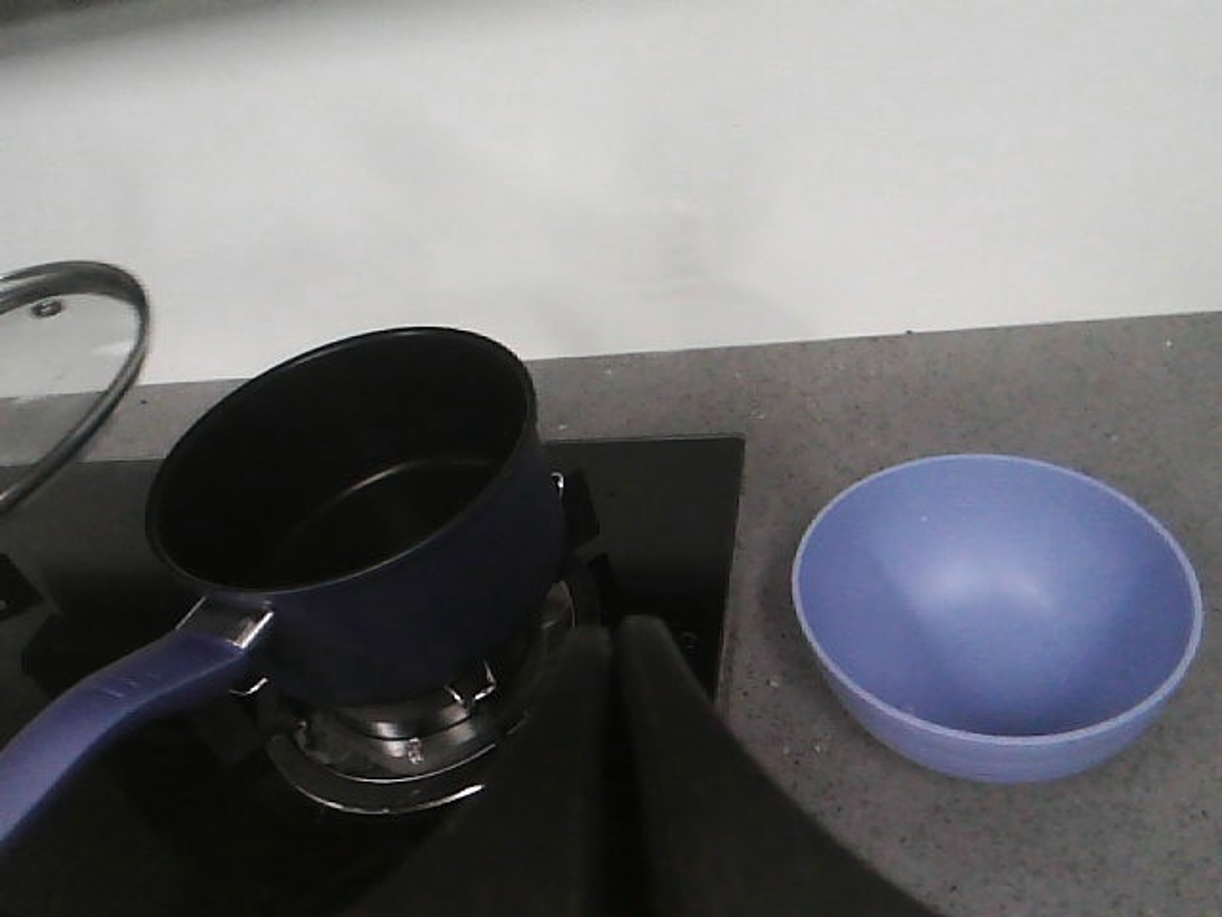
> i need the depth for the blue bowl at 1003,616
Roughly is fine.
approximately 42 cm
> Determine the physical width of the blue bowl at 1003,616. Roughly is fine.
approximately 15 cm
